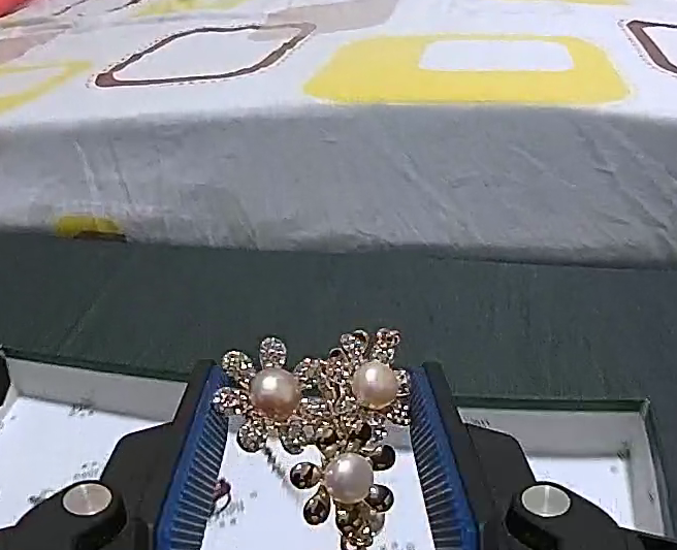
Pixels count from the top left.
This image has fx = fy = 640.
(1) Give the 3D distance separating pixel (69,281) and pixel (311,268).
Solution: 0.187 metres.
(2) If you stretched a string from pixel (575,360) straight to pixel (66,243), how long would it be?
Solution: 0.413 metres.
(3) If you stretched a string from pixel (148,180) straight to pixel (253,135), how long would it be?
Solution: 0.103 metres.
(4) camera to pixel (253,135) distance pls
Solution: 0.472 metres.
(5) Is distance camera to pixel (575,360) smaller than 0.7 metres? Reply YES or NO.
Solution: YES.
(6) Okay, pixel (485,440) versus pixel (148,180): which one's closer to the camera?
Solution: Pixel (485,440).
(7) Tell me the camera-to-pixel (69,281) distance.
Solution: 0.459 metres.
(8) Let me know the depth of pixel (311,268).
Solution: 0.450 metres.
